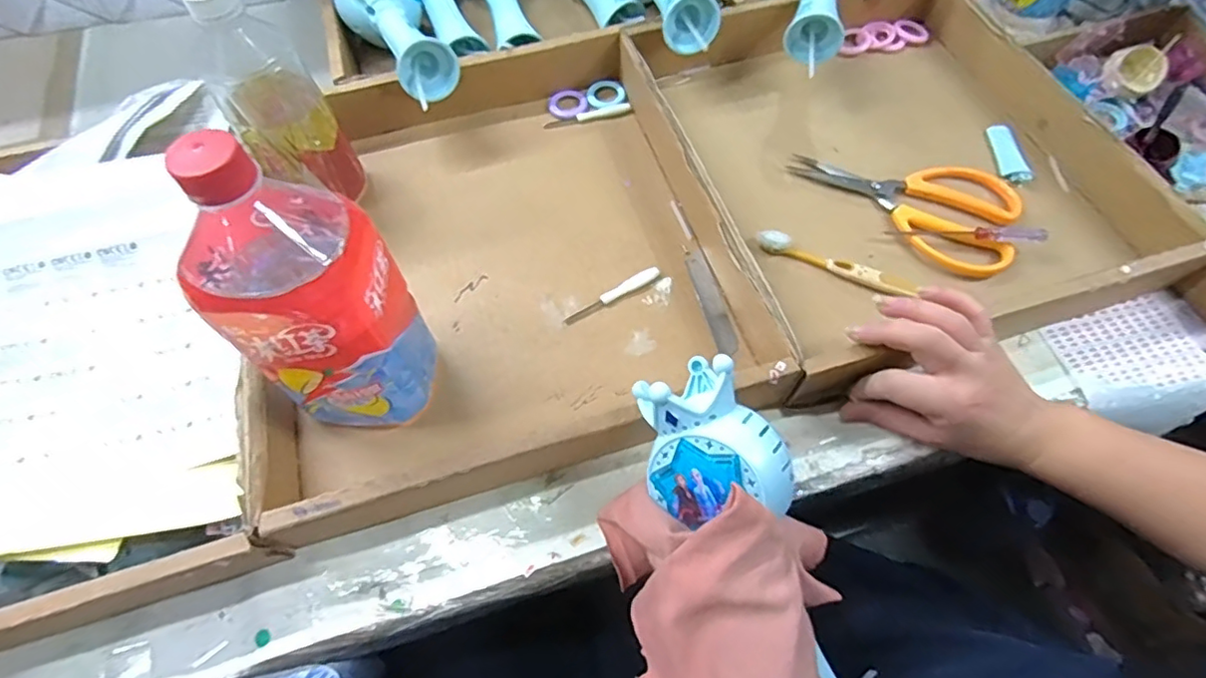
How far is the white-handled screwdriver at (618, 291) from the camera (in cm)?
46.6
